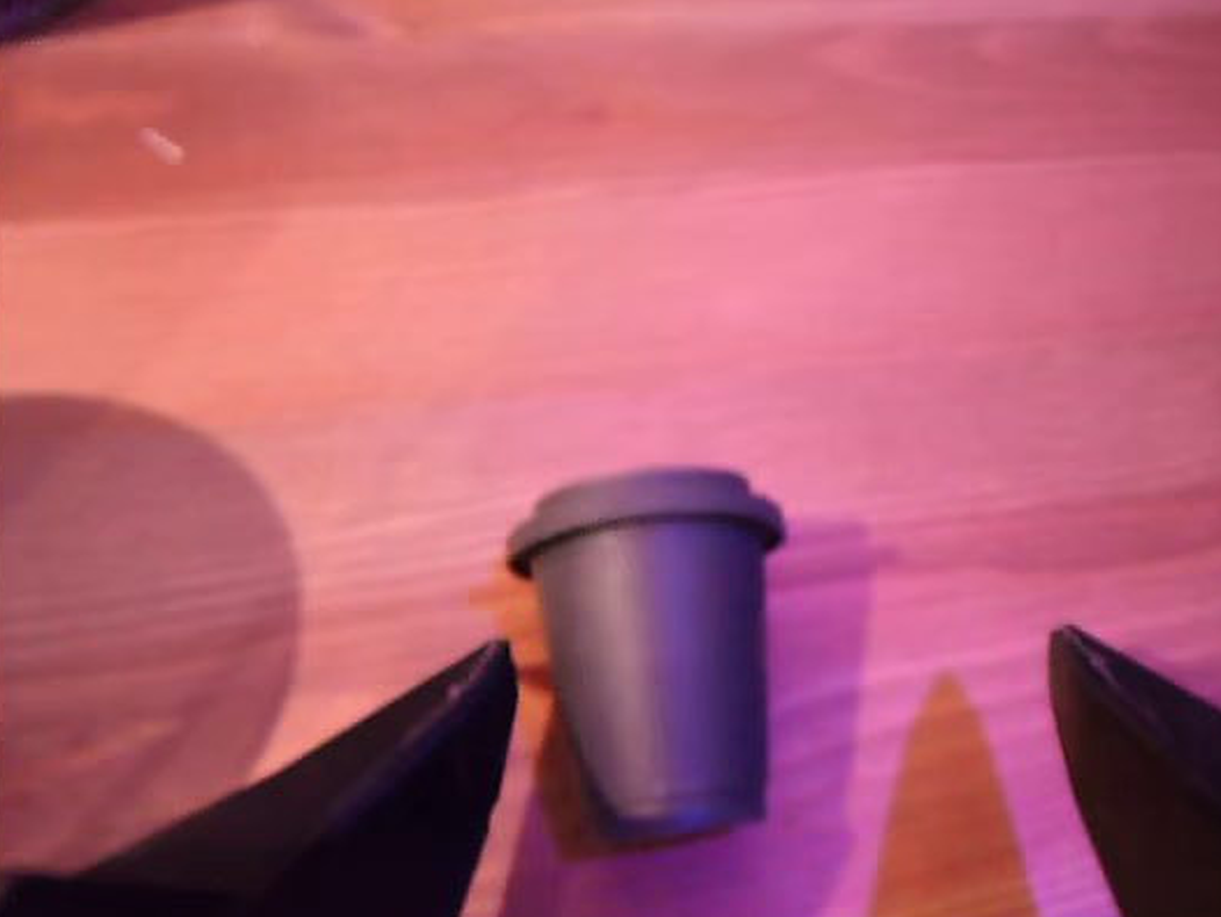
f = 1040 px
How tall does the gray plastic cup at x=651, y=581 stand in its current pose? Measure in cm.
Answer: approximately 3.4 cm
